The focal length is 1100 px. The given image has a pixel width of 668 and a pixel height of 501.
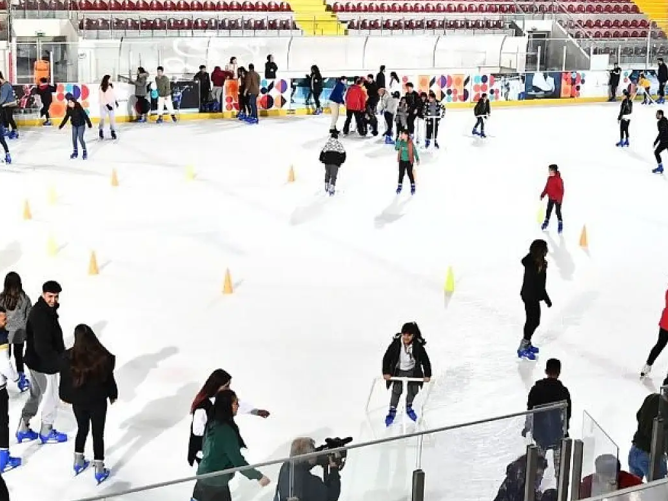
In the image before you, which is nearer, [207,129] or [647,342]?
[647,342]

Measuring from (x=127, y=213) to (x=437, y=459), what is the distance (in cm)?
1164

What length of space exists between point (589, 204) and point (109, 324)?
31.1 feet

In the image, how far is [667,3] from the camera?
41803 millimetres

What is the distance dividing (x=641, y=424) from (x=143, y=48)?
21.9 metres

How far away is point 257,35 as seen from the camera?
31.7m

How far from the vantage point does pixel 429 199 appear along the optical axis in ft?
61.5

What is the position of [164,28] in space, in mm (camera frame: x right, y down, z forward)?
(-4640, -6093, 30446)

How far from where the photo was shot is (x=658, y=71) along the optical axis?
3349cm

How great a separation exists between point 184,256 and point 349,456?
357 inches

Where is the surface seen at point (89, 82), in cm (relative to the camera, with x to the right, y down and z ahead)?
(-582, -401, 2657)

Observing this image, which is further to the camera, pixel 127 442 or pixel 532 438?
pixel 127 442

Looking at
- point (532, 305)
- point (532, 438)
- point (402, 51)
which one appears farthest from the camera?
point (402, 51)

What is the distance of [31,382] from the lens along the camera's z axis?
9.12 meters

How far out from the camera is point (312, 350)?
11492mm

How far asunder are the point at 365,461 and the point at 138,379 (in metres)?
4.86

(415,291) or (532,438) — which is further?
(415,291)

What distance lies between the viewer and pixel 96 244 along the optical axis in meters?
15.4

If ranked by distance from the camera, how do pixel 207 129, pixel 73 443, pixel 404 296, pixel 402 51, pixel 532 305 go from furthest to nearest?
pixel 402 51
pixel 207 129
pixel 404 296
pixel 532 305
pixel 73 443

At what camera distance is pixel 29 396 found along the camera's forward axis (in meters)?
9.25

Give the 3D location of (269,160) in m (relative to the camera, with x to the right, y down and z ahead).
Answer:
(-1.28, -1.78, 21.86)

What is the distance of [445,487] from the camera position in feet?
21.1

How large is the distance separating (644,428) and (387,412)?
273 cm
